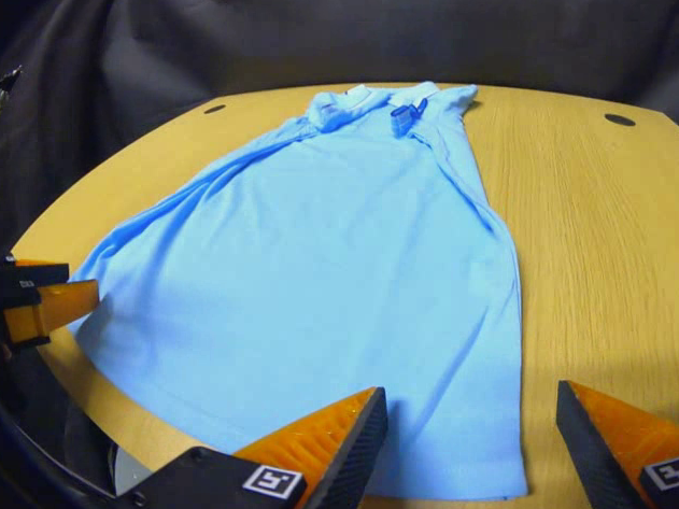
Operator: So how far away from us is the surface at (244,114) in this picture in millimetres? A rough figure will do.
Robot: 633 millimeters
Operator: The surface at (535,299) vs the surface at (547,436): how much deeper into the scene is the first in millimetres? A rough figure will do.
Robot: 63 millimeters
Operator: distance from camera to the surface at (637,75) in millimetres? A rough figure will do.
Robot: 409 millimeters
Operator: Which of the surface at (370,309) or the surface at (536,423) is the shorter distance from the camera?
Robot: the surface at (536,423)
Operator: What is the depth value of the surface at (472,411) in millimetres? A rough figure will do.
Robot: 147 millimeters
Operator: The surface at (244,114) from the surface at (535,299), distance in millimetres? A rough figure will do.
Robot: 652 millimeters
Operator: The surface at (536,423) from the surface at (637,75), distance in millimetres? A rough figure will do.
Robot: 761 millimeters
